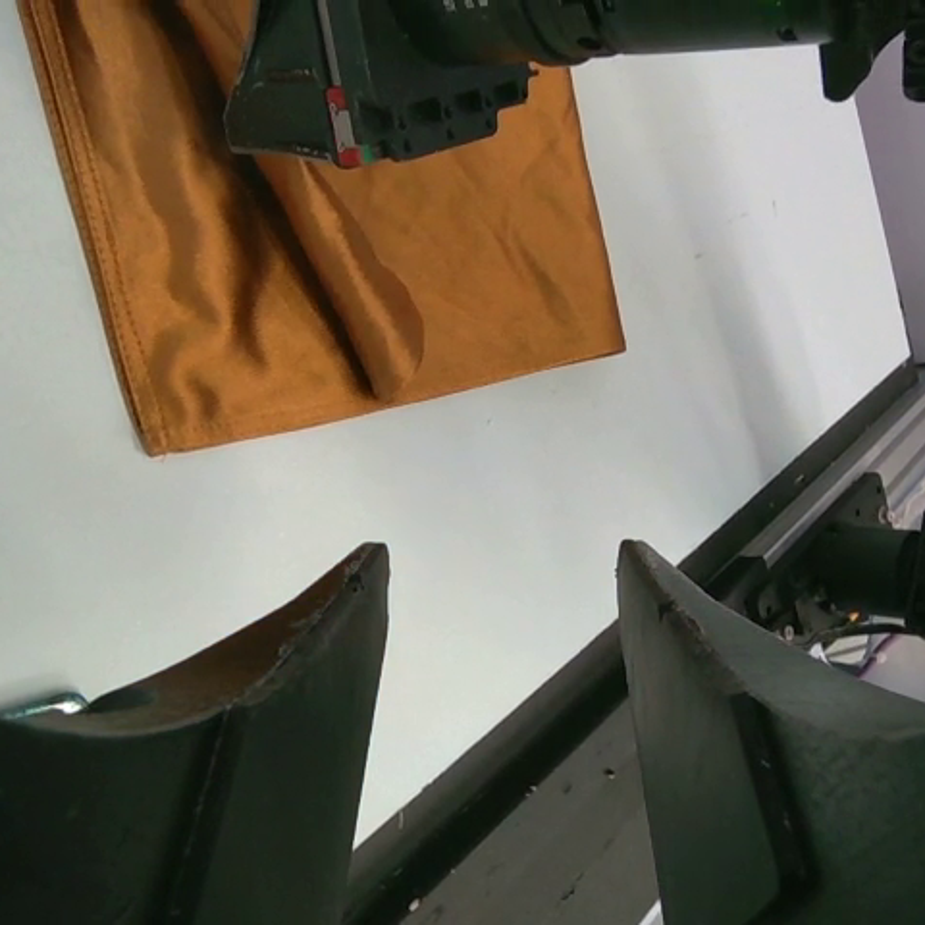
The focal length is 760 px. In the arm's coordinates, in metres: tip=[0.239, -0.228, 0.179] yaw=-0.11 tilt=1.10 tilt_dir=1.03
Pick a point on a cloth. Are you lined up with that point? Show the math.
Cloth: pixel (282, 293)
Going straight down, the gripper lands at: (217, 539)
Offset right in the image: about 0.023 m
Offset up in the image: about 0.096 m
Image right, in the arm's axes = (cos(yaw), sin(yaw)) = (cos(-0.11), sin(-0.11)) = (0.994, -0.110)
Image up, in the arm's axes = (-sin(yaw), cos(yaw)) = (0.110, 0.994)
Move = offset right * image right + offset up * image up = 0.023 * (0.994, -0.110) + 0.096 * (0.110, 0.994) = (0.033, 0.093) m
Target = tip + move = (0.239, -0.228) + (0.033, 0.093) = (0.272, -0.135) m
Length of the move = sqrt(0.033^2 + 0.093^2) = 0.099 m
Lined up (within 0.02 m)? 0.099 >= 0.02, so no
